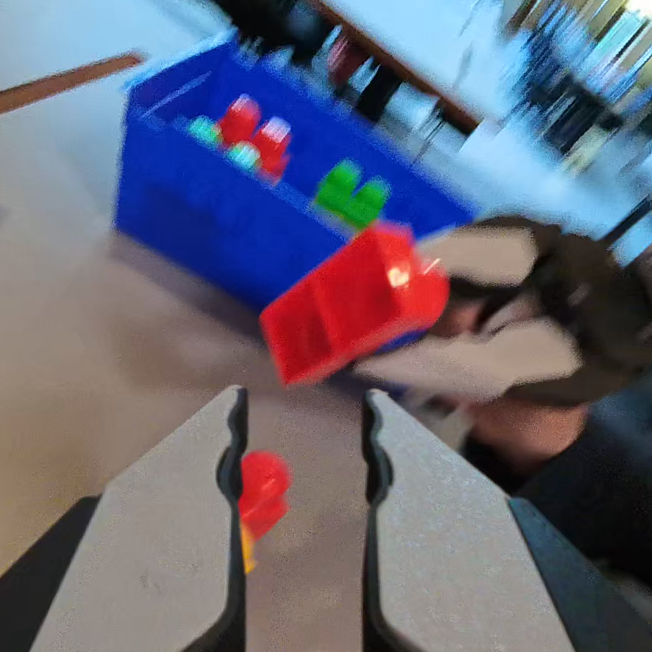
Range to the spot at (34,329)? About 12.2 inches.
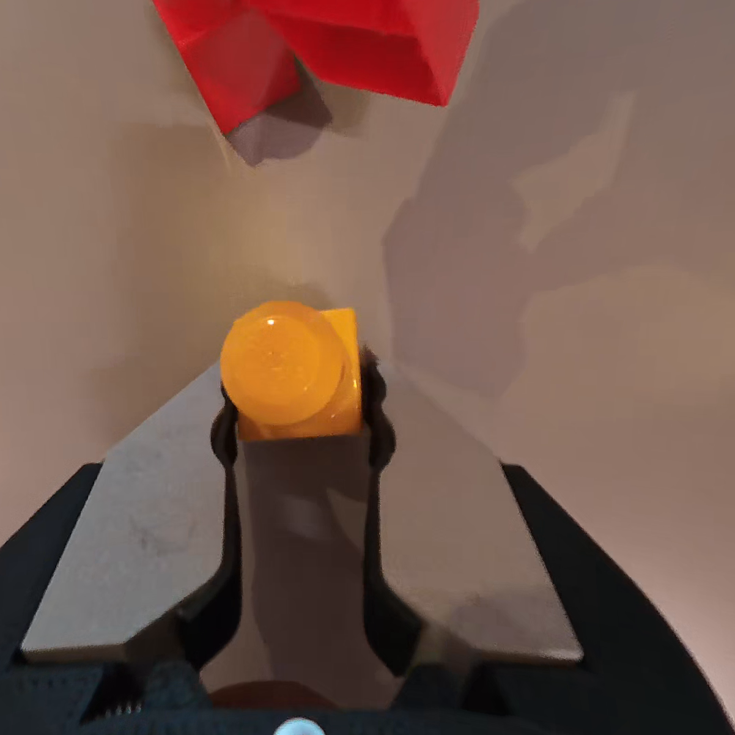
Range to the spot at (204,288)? About 6.5 inches.
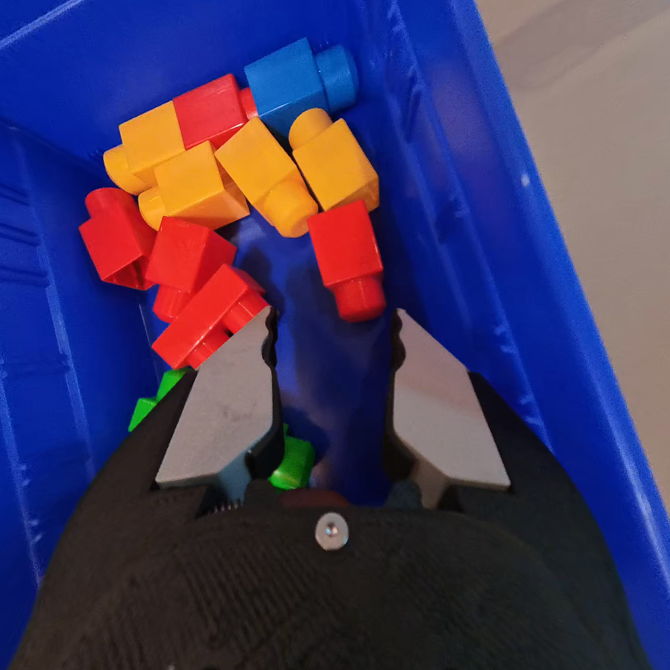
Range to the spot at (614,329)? About 6.0 inches.
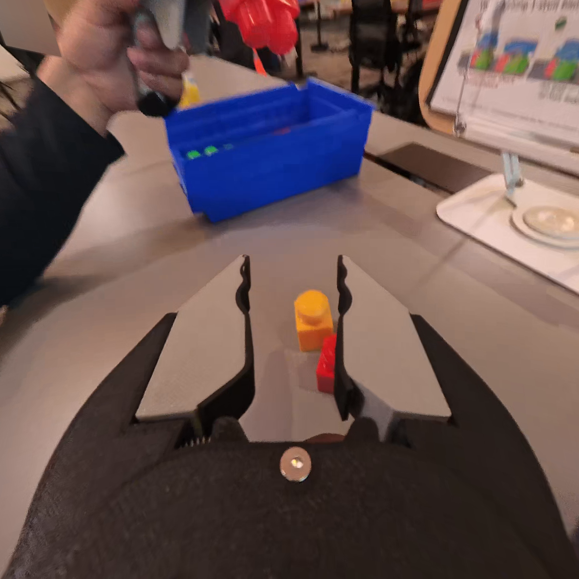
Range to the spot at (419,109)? About 92.5 inches.
